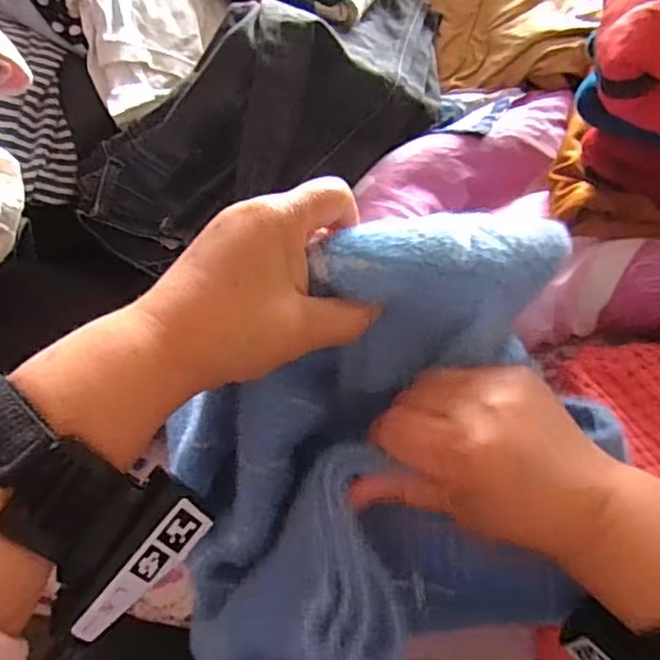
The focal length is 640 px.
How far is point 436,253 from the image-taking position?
0.948 ft

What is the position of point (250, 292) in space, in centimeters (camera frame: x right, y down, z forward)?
(-3.1, -1.5, 24.6)

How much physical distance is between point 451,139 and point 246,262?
14.35 inches

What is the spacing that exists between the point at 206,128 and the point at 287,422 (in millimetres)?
299

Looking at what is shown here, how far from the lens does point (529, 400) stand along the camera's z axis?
28.3 centimetres

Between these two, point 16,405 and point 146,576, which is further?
point 146,576

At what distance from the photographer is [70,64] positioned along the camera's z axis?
514 mm

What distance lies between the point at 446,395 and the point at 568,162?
1.096ft

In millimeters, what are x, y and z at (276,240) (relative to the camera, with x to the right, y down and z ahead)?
(-22, -36, 253)

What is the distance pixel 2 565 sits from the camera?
199 mm

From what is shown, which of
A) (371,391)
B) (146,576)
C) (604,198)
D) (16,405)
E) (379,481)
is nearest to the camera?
(16,405)

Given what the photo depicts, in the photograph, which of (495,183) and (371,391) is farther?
(495,183)

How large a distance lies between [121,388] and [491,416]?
149 millimetres

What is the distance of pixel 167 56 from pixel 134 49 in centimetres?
2.7

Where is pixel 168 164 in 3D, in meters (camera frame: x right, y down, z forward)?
(-0.131, -0.134, 0.507)

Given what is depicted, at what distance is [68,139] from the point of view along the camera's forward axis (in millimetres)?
508

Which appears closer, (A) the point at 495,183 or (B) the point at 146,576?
(B) the point at 146,576

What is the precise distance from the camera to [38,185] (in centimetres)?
48.5

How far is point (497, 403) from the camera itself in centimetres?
27.4

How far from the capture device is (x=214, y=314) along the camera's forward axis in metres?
0.240

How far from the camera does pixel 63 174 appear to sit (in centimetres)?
50.2

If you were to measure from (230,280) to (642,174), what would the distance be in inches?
14.60

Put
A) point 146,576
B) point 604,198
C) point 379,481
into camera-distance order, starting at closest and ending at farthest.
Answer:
point 146,576
point 379,481
point 604,198
